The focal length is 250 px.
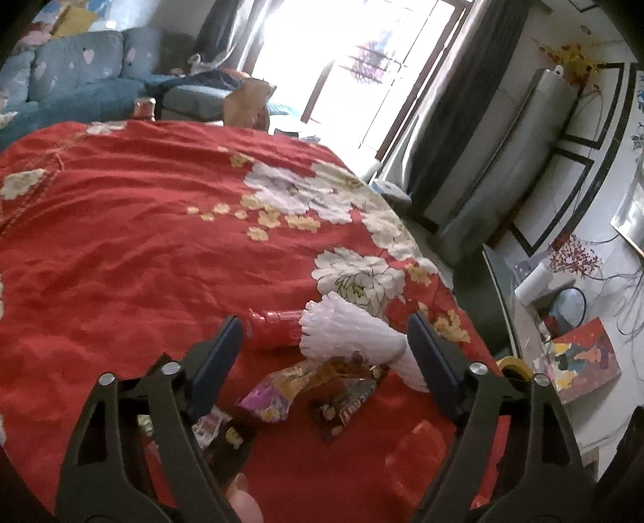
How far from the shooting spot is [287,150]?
1.512 ft

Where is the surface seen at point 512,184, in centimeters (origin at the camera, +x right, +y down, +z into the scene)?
(129.5, -49.2, 126.8)

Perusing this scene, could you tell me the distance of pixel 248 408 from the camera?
0.380 ft

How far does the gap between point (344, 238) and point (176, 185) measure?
216 millimetres

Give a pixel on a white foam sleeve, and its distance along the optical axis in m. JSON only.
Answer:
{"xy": [354, 338], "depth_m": 0.139}

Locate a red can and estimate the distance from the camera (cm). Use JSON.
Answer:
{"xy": [144, 107], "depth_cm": 41.6}

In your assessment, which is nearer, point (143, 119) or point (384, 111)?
point (143, 119)

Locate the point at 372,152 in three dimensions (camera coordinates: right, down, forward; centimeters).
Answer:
(45.5, -94.5, 209.2)

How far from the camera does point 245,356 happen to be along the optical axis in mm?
153

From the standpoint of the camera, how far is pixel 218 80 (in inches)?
56.73

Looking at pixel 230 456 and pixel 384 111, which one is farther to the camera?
pixel 384 111

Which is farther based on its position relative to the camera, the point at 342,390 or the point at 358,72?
the point at 358,72

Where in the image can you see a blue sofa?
(60, 88)

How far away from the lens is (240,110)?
2.287ft

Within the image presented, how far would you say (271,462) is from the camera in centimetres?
10.5

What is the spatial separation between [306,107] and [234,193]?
6.990 ft

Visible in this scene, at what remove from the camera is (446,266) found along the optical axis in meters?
1.66

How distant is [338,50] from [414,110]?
2.853ft

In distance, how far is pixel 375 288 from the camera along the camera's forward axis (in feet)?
0.82

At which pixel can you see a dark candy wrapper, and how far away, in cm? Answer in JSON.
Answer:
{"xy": [349, 404], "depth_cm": 14.4}

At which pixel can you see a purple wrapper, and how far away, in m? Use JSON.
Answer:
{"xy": [269, 395], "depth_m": 0.124}

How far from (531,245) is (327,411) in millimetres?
1684

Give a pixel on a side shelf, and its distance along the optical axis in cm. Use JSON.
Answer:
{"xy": [526, 326], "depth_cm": 67.8}
